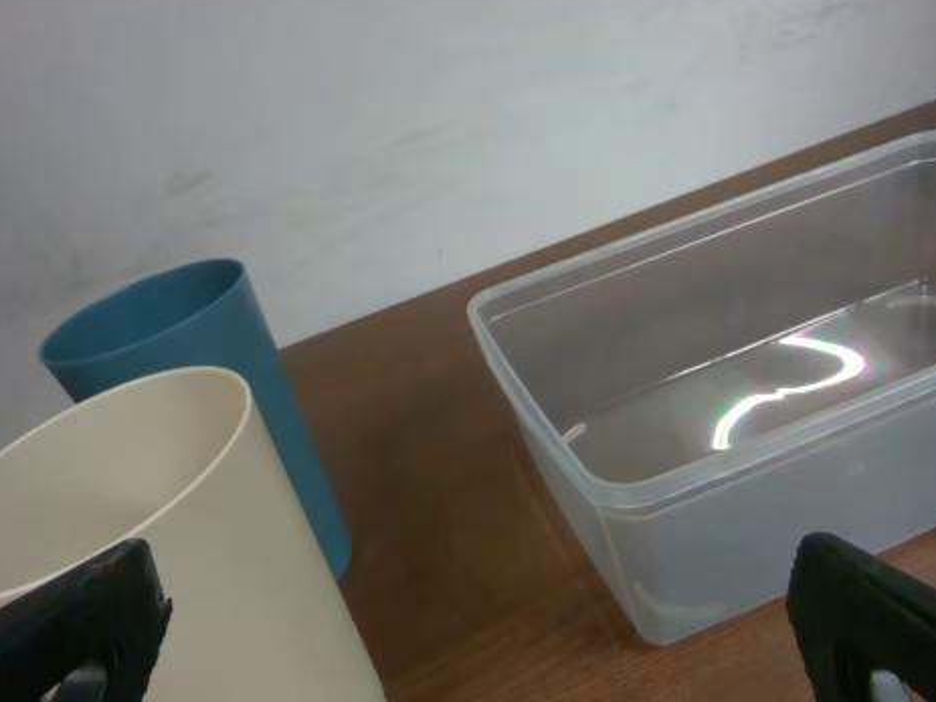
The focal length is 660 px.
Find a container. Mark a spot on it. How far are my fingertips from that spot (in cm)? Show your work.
Where the fingertips would meet: pixel (477, 572), depth ≈ 9.5 cm
Container: pixel (825, 361), depth ≈ 39.7 cm
Ahead = object depth − fingertip depth = 39.7 − 9.5 = 30.2 cm
Right of the fingertips ≈ 20.8 cm
Down from the fingertips ≈ -2.1 cm
Total distance = √(ahead² + right² + down²) = √(30.2² + 20.8² + (-2.1)²) = 36.7 cm
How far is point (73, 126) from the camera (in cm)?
52.1
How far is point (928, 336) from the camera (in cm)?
39.1
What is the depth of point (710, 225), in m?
0.380
